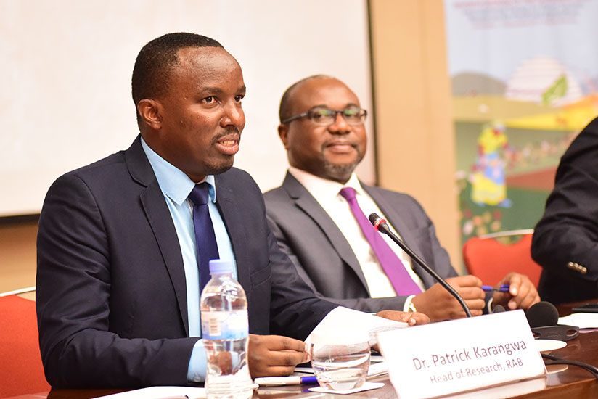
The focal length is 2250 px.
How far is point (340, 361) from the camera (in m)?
3.410
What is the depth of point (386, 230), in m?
3.716
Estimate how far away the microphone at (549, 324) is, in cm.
384.9
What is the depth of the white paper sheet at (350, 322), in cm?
366.9
